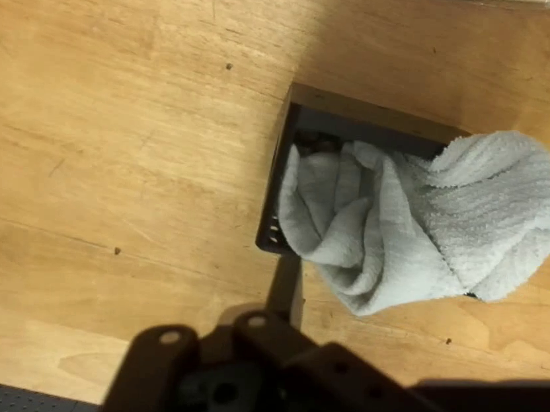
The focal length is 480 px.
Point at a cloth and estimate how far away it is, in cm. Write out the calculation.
Location: (486, 216)
Edges: (419, 157), (429, 299)
Apparent size = sqrt((429 - 419)^2 + (299 - 157)^2) = 142 px
Physical size: about 7.2 cm
Depth = focal length * physical size / apparent size = 480 * 7.2 / 142 = 24.3 cm
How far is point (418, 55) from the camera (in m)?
0.356
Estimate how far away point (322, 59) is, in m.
0.350
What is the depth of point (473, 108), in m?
0.372
